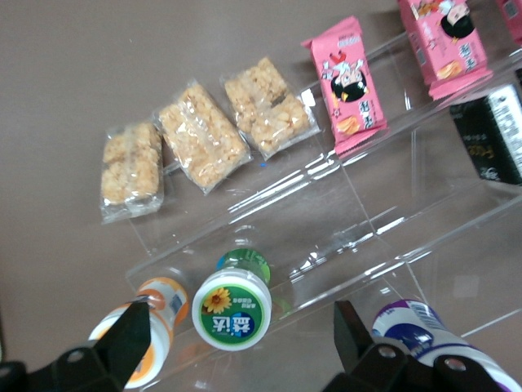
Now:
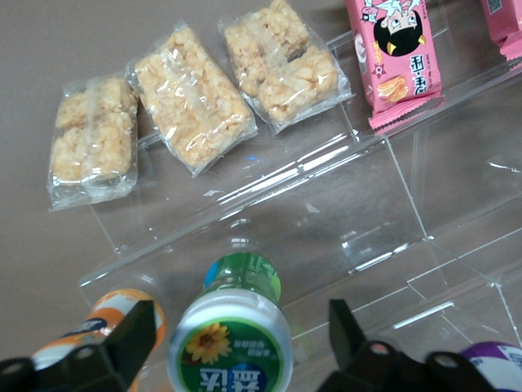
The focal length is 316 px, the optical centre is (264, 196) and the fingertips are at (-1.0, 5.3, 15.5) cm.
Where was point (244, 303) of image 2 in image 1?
[238, 276]
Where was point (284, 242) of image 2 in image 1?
[273, 241]
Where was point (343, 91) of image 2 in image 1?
[313, 128]
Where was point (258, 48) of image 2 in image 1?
[250, 98]
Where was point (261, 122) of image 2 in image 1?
[255, 151]
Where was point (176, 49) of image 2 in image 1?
[189, 100]
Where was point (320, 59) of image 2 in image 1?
[294, 105]
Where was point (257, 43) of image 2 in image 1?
[248, 94]
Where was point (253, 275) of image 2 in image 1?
[247, 262]
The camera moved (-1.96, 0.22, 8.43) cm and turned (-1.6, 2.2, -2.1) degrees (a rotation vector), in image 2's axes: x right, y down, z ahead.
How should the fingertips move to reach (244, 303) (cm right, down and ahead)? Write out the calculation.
Match in image 1: (238, 276)
Lens distortion: small
With the camera's turn undone = (238, 276) rotated by (1.6, -2.2, 2.1) degrees = (223, 266)
Parallax in y = 266 − 303 = -37 px
Pixels from centre = 266 − 196 = 70 px
Depth = (focal length × move down − pixels from centre × move ahead) / parallax = (316 × 0.22 − 70 × 8.43) / (-37) = (69.52 − 590.1) / (-37) = -520.58 / (-37) = 14.1 cm
Right of the camera = (x − centre x) × depth / focal length = (244 − 264) × 14.1 / 316 = -0.9 cm
Down from the camera = (y − centre y) × depth / focal length = (303 − 196) × 14.1 / 316 = 4.8 cm
Offset = (right, down, depth) − fingertips = (-0.9, 4.8, 14.1) − (-1.0, 5.3, 15.5) = (0.1, -0.5, -1.4) cm
Would the fingertips close on that exact spot? yes
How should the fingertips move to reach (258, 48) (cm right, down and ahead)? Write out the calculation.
Match in image 1: (250, 98)
Lens distortion: small
With the camera's turn undone = (250, 98) rotated by (1.6, -2.2, 2.1) degrees = (241, 87)
Parallax in y = 87 − 48 = 39 px
Pixels from centre = 87 − 196 = -109 px
Depth = (focal length × move down − pixels from centre × move ahead) / parallax = (316 × 0.22 − (-109) × 8.43) / 39 = (69.52 − (-918.87)) / 39 = 988.39 / 39 = 25.3 cm
Right of the camera ≈ -0.5 cm
Down from the camera ≈ -12.0 cm
Offset = (right, down, depth) − fingertips = (-0.5, -12.0, 25.3) − (-1.0, 5.3, 15.5) = (0.5, -17.3, 9.8) cm
Would the fingertips close on that exact spot? no
